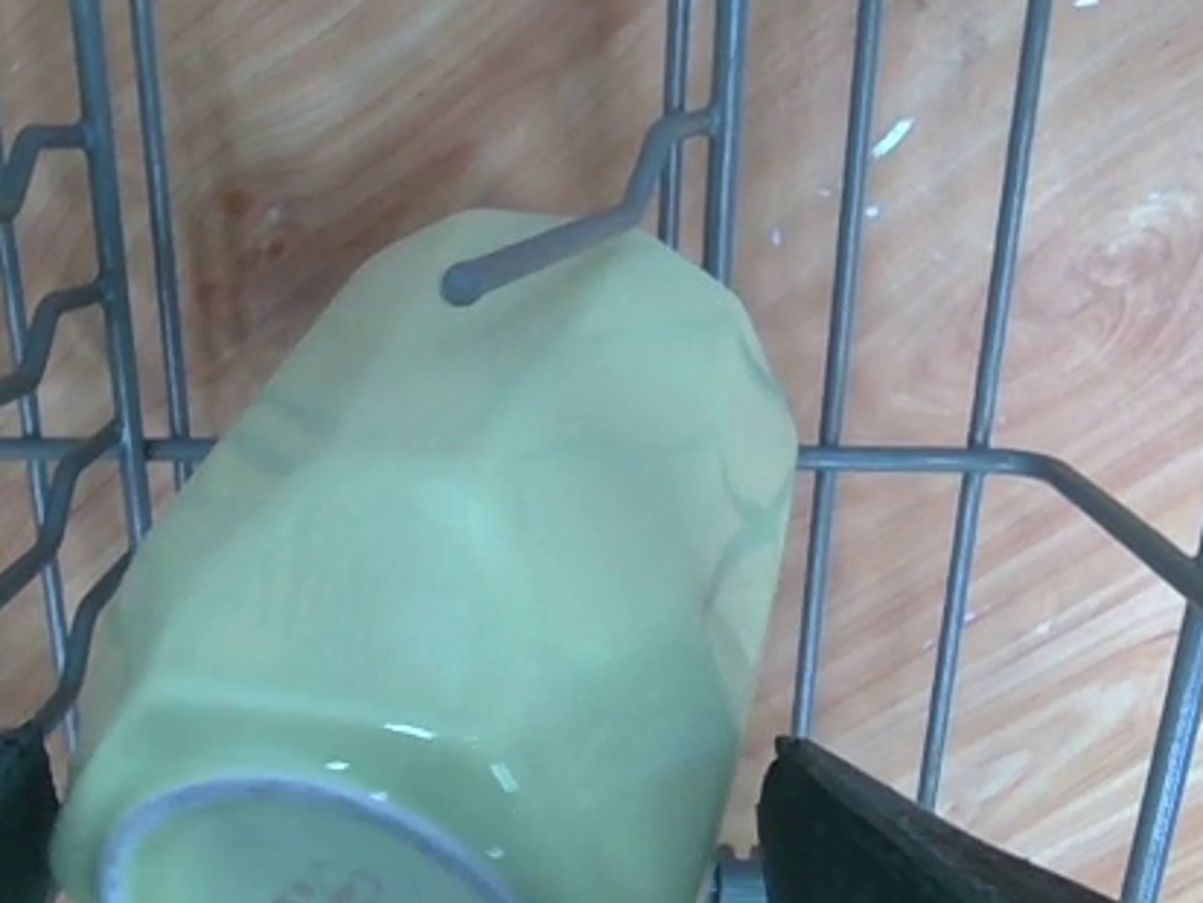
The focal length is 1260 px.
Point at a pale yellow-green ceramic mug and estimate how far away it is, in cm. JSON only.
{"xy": [444, 653], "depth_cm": 11.3}
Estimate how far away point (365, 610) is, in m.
0.115
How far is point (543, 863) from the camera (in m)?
0.112
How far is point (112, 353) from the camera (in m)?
0.253
